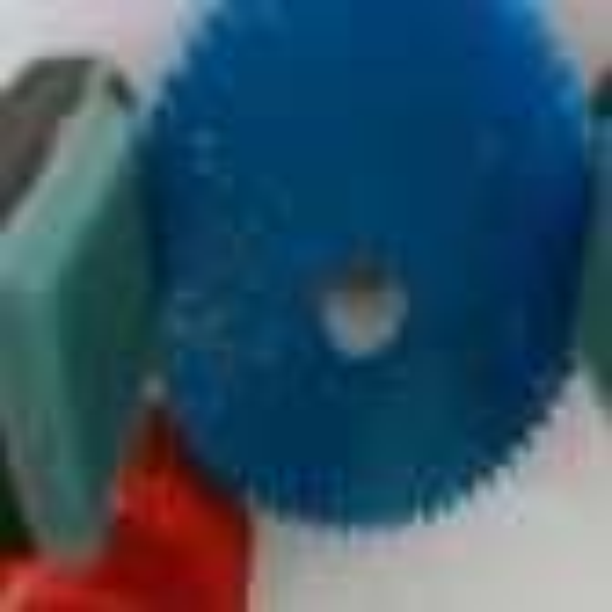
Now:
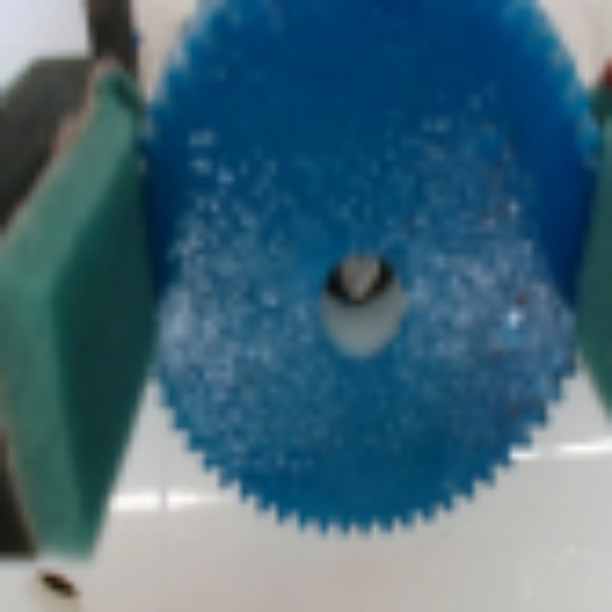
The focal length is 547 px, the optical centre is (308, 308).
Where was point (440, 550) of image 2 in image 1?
out of view
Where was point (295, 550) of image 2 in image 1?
out of view
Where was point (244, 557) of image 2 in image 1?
out of view
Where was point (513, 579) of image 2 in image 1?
out of view
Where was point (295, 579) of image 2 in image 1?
out of view
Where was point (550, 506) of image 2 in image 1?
out of view
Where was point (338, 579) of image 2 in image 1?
out of view
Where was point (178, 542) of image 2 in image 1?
out of view
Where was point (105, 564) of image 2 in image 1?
out of view
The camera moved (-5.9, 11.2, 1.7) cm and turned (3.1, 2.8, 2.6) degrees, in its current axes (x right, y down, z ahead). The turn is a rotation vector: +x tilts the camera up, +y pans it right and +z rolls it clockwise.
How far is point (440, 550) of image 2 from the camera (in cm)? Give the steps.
Match in image 1: out of view, so can't triangulate
Depth by eye ≈ 26.7 cm
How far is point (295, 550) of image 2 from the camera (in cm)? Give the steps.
Match in image 1: out of view, so can't triangulate
Depth by eye ≈ 26.7 cm
